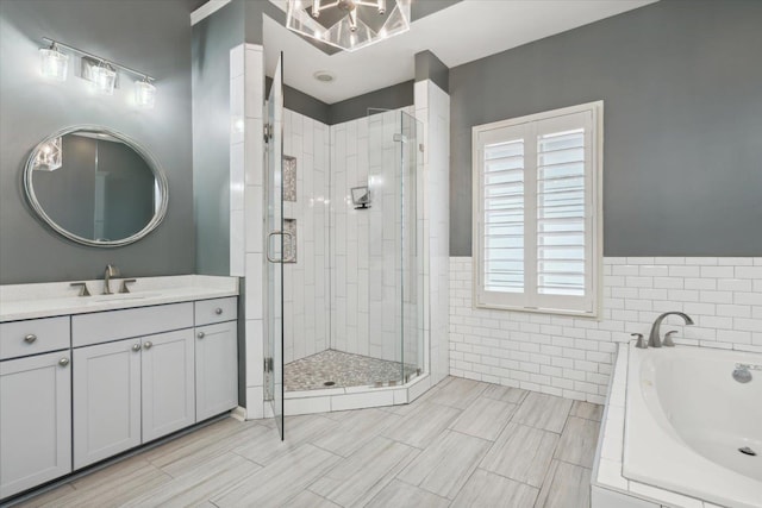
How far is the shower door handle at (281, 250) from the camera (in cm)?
229.9
